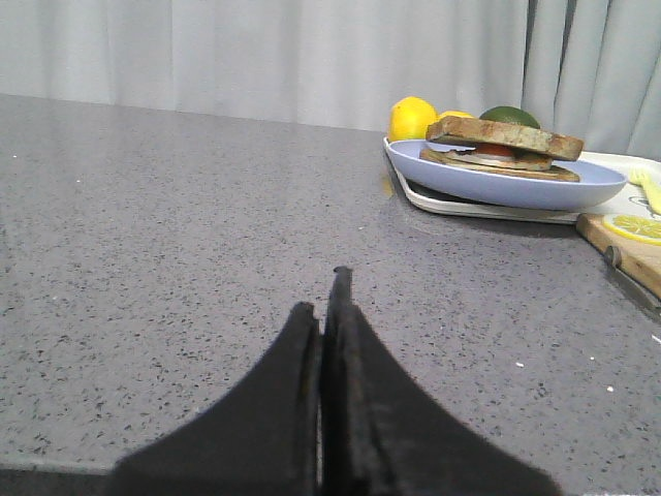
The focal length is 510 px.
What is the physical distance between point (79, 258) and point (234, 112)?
48.7cm

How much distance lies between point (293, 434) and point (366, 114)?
74.3 cm

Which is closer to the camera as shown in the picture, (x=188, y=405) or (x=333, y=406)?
(x=333, y=406)

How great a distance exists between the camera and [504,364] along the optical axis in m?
0.266

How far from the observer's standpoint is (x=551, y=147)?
0.469m

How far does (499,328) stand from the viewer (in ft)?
0.978

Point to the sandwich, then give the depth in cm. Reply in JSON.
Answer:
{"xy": [503, 145], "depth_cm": 48.3}

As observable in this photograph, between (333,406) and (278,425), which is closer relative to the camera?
(278,425)

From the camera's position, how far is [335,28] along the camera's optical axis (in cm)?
72.7

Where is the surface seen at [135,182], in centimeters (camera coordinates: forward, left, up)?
(46.9, 18.0, 3.9)

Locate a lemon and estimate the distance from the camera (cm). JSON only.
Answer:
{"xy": [413, 118], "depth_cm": 62.6}

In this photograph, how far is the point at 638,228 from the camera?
1.376 feet

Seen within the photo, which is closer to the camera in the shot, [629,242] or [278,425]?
[278,425]

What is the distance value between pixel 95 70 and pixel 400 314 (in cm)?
64.9

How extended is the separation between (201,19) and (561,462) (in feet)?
2.274

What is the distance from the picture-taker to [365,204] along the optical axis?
0.471m

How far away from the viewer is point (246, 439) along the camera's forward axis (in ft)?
0.211

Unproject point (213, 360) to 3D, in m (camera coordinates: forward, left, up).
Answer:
(0.248, 0.058, -0.066)

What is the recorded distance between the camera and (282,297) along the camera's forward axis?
306mm
